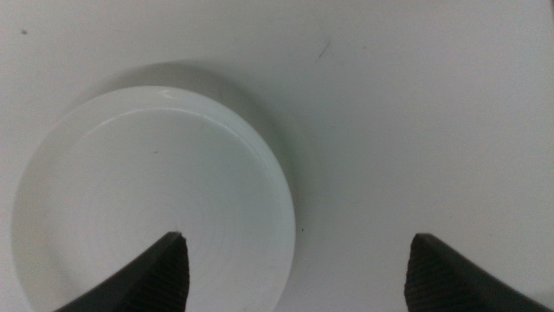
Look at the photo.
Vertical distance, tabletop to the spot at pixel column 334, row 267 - 0.0cm.
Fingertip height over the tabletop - 13.3cm.
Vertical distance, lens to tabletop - 25.4cm.
